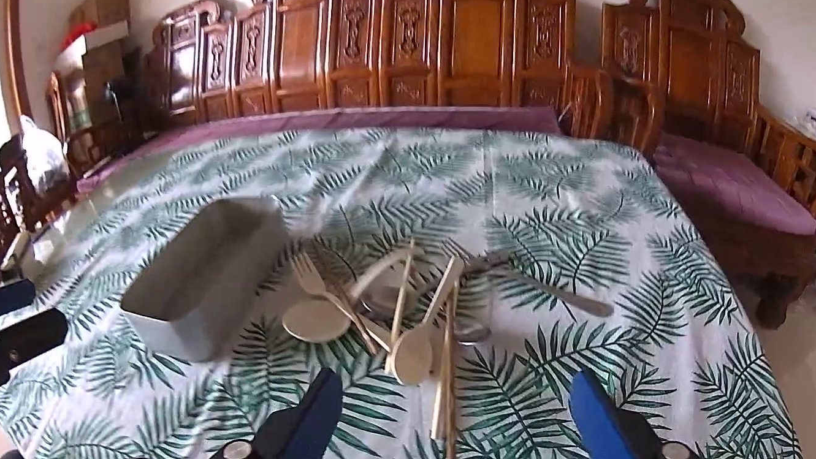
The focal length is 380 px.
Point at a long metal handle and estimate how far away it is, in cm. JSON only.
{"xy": [593, 306], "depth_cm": 34.5}
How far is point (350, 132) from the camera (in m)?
0.718
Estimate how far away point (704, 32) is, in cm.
95.7
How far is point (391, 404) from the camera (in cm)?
26.5
